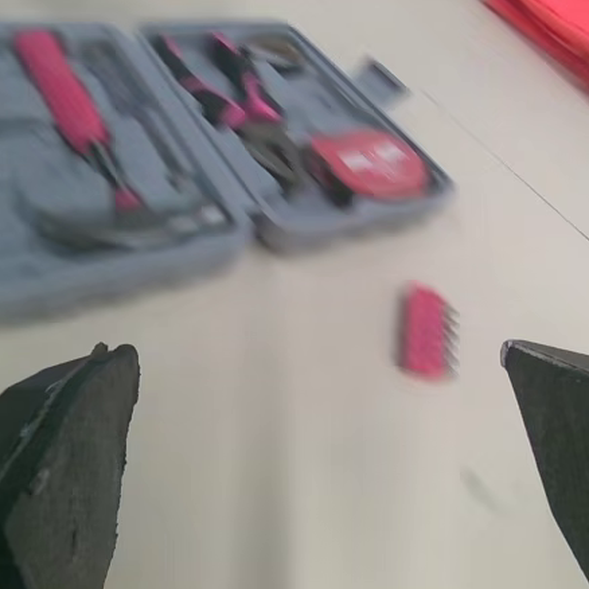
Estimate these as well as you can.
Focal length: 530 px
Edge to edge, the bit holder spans 0.026 meters.
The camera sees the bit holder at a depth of 0.229 meters.
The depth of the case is 0.252 meters.
